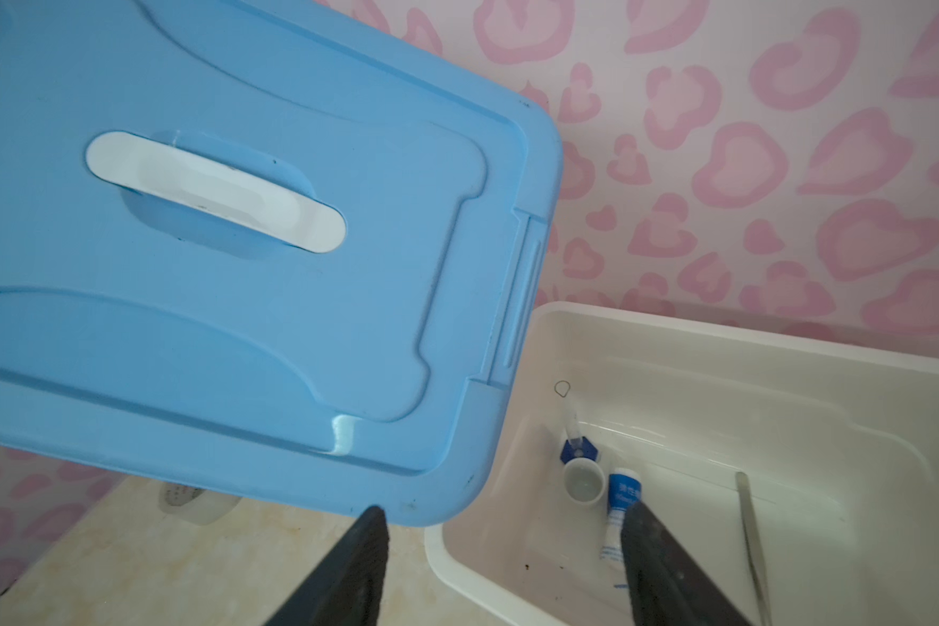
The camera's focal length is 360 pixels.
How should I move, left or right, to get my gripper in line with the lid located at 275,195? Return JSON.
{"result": "left"}
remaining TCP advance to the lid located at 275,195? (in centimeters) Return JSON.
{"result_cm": 11.1}
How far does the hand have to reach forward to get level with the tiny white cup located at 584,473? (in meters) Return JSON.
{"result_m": 0.222}
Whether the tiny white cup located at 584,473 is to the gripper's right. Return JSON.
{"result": true}
